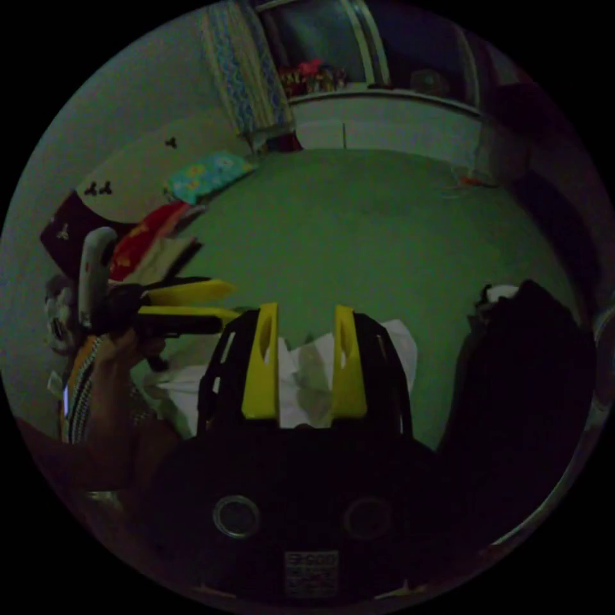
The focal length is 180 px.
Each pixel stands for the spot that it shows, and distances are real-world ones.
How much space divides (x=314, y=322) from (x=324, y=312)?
0.075ft

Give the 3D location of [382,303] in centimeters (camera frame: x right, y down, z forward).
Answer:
(11.8, -1.8, 28.4)

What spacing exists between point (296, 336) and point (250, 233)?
1.184 feet

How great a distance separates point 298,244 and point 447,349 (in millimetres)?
365

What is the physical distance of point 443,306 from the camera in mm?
260

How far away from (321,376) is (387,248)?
0.292m

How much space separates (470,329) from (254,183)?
3.391ft

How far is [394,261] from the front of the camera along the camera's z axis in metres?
0.326

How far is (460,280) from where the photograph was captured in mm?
278

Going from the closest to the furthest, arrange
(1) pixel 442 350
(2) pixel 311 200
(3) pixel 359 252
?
(1) pixel 442 350, (3) pixel 359 252, (2) pixel 311 200

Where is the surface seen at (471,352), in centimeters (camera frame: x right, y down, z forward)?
(24.9, 5.9, 21.2)

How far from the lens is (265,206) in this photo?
0.557 metres

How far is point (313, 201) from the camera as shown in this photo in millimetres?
511

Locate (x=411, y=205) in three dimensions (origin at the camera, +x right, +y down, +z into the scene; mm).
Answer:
(296, -322, 428)

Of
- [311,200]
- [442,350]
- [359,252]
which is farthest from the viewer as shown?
[311,200]

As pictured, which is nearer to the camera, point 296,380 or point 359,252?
point 296,380

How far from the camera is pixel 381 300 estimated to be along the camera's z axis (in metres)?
0.288

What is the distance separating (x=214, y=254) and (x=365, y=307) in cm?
43.5

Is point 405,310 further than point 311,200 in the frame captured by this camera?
No

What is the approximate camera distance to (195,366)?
0.280 metres

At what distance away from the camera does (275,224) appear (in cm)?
47.2

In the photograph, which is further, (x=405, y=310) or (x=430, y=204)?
(x=430, y=204)

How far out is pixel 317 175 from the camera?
25.57 inches
